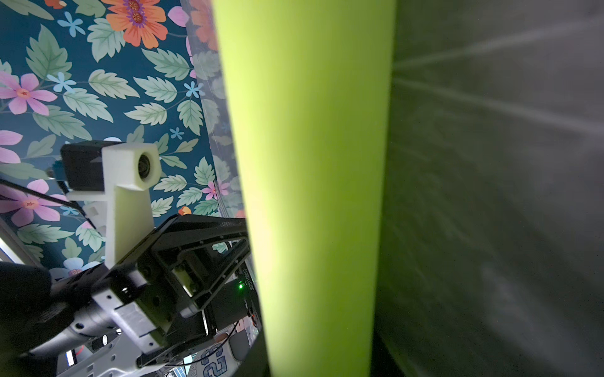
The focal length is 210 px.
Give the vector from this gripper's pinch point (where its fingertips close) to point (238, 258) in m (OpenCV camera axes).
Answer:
(-0.066, 0.012, 0.095)

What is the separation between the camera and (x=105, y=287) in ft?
0.438

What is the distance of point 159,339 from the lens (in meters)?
0.151

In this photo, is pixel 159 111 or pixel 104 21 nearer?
pixel 104 21

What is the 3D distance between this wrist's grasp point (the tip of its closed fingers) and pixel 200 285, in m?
0.124

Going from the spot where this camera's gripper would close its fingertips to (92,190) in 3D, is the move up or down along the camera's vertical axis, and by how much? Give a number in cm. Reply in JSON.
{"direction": "up", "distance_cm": 4.6}

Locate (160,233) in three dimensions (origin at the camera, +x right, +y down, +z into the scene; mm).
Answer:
(-119, 37, 166)

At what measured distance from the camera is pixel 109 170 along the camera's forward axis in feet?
0.478

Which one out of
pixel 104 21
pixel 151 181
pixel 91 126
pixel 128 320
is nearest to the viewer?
pixel 128 320

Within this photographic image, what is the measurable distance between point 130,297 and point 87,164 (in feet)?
0.290

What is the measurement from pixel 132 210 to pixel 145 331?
3.23 inches

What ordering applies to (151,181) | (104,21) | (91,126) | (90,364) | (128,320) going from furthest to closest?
(91,126), (104,21), (90,364), (151,181), (128,320)

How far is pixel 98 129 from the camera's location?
437 millimetres

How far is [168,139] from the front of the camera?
50.7 centimetres

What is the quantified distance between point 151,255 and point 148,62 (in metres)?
0.449

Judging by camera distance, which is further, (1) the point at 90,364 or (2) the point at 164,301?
(1) the point at 90,364

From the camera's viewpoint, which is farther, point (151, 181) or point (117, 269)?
point (151, 181)

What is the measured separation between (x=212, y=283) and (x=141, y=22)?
49.0 centimetres

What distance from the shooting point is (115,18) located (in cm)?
38.1

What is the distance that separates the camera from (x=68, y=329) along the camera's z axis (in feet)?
0.505

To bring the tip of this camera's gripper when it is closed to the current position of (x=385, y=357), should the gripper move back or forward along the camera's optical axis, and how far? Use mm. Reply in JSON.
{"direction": "back", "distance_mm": 28}

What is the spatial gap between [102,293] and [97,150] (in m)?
0.087

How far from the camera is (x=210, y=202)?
637 millimetres

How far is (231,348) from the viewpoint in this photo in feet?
0.239

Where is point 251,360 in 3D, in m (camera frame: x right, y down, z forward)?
(-0.018, 0.049, 0.063)

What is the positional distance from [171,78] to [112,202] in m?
0.417

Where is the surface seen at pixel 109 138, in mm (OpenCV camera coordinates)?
(-434, -91, 451)
